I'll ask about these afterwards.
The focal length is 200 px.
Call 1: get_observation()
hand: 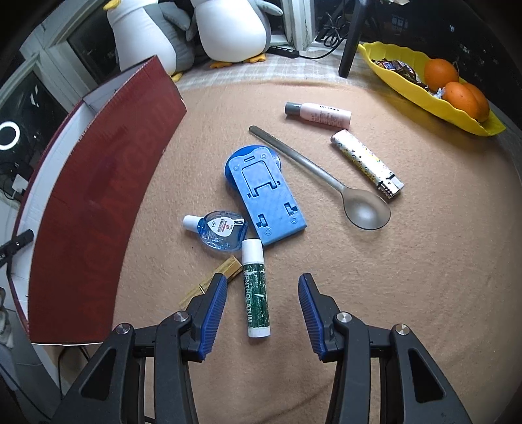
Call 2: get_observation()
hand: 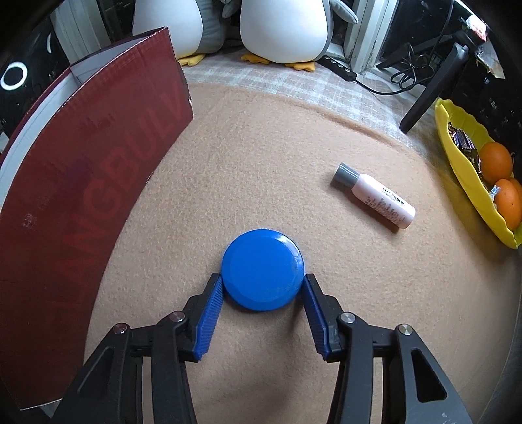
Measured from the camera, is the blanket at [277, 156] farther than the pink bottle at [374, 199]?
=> yep
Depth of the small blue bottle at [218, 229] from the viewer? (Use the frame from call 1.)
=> ~14.8 centimetres
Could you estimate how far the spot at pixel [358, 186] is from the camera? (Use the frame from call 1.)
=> ~16.1 centimetres
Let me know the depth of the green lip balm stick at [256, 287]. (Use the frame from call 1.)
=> ~13.3 centimetres
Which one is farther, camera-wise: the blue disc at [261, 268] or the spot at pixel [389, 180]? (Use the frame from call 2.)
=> the spot at pixel [389, 180]
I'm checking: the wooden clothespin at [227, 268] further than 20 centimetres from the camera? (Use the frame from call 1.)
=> nope
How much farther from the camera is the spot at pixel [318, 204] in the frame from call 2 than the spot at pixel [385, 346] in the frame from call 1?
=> 8.2 centimetres
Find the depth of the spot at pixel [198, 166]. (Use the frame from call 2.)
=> ~15.3 centimetres
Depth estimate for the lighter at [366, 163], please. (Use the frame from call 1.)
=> ~15.7 centimetres
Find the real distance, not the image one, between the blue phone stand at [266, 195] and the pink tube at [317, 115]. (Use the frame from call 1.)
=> ~10.9 centimetres
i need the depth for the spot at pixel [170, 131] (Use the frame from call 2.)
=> ~14.7 centimetres
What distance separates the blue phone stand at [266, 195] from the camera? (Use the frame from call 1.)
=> ~15.3 centimetres
